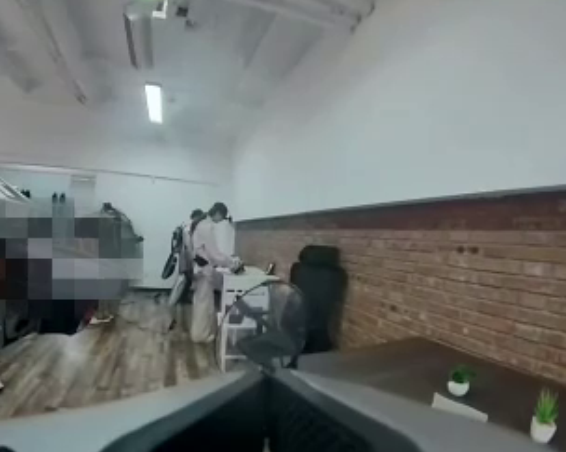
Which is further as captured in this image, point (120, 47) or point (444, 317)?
point (120, 47)

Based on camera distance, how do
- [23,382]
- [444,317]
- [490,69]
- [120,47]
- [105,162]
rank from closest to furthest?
[490,69] < [444,317] < [23,382] < [120,47] < [105,162]

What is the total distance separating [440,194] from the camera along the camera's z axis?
115.5 cm

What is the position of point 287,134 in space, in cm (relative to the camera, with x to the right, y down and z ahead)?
(5.3, -95.7, 287.2)

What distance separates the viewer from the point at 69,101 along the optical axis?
418.0cm

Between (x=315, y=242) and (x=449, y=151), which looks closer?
(x=449, y=151)

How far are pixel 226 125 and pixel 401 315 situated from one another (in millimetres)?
4389

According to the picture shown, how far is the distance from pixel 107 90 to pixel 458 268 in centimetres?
544.6

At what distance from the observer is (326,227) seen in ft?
7.475

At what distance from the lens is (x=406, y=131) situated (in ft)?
4.455

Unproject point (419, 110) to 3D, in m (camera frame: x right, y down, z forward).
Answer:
(0.681, -0.574, 1.278)

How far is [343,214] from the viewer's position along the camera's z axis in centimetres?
208.5

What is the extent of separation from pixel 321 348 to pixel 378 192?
1.068 meters

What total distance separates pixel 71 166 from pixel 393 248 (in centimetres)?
535.6

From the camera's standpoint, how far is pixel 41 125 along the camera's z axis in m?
4.018

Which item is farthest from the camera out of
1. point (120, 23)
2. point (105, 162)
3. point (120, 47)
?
point (105, 162)

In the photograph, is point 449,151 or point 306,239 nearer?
point 449,151

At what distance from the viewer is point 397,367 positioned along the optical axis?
91.7 centimetres

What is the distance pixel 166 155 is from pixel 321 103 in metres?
3.523

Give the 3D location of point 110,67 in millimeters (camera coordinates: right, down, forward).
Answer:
(-2526, -2383, 3447)

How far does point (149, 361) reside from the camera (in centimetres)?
218.4

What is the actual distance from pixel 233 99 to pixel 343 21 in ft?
7.902

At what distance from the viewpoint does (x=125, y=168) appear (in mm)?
4588
